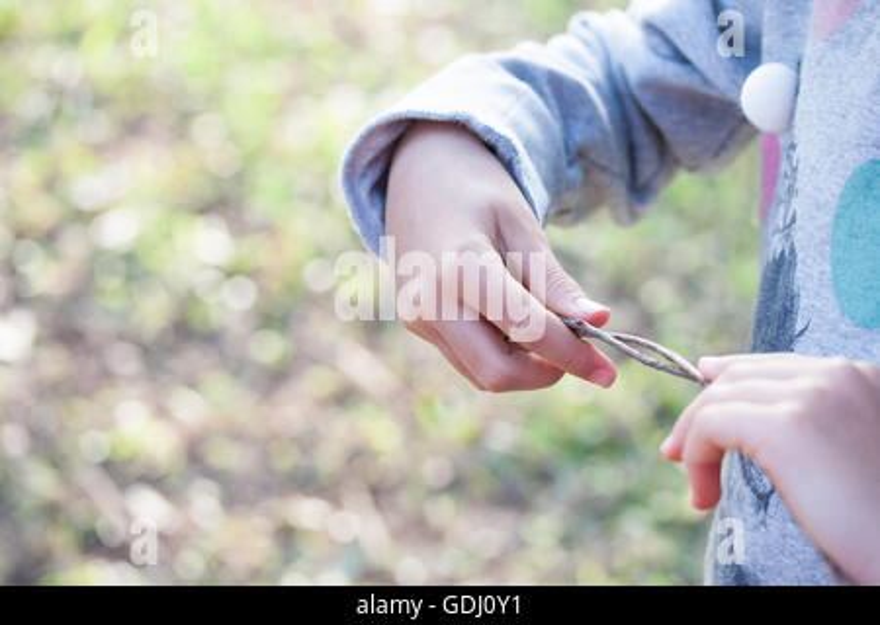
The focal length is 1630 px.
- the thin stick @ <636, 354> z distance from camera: 577 millimetres
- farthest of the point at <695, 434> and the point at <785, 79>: The point at <785, 79>
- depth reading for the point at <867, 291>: 594 millimetres
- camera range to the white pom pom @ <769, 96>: 644 millimetres
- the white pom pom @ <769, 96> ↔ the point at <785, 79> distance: 10 millimetres
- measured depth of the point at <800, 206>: 632 millimetres
